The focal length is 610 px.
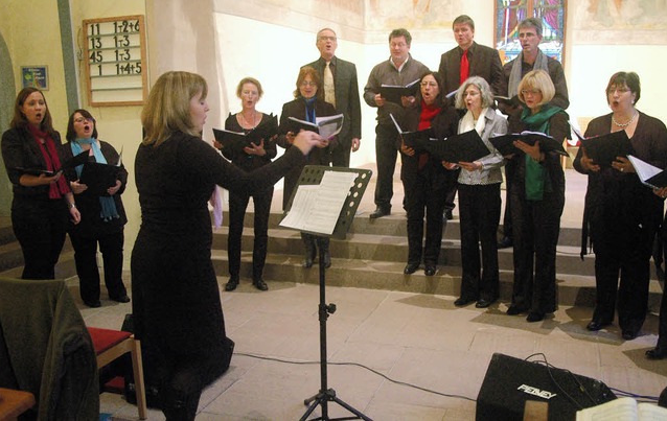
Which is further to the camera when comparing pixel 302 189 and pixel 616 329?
pixel 616 329

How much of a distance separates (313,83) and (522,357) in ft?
8.67

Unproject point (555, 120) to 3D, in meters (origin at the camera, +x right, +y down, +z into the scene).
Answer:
(1.44, -0.58, 3.93)

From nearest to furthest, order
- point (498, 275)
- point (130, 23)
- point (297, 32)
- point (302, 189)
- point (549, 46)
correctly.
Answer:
point (302, 189) < point (498, 275) < point (130, 23) < point (297, 32) < point (549, 46)

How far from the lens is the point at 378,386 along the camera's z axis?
3.32m

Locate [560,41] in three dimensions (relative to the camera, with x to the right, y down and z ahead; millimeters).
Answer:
(3598, -2680, 9584)

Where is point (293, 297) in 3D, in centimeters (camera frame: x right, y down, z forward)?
(-32, 70, 488)

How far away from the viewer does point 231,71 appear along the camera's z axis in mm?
6831

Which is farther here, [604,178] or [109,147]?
[109,147]

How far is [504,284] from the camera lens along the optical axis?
460 centimetres

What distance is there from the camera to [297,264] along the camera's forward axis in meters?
5.29

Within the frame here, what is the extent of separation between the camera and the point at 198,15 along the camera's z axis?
6174mm

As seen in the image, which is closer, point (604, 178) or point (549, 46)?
point (604, 178)

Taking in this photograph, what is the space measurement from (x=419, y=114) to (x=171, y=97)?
9.41 feet

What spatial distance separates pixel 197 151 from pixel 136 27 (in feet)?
12.6

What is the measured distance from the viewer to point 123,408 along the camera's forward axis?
3.15m

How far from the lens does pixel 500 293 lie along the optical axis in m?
4.62

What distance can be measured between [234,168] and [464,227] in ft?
8.34

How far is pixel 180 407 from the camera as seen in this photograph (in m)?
2.24

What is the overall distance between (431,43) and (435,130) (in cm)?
593

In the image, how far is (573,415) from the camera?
97.8 inches

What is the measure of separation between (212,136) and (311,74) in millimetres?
1963

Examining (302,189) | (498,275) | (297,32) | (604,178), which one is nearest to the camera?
(302,189)
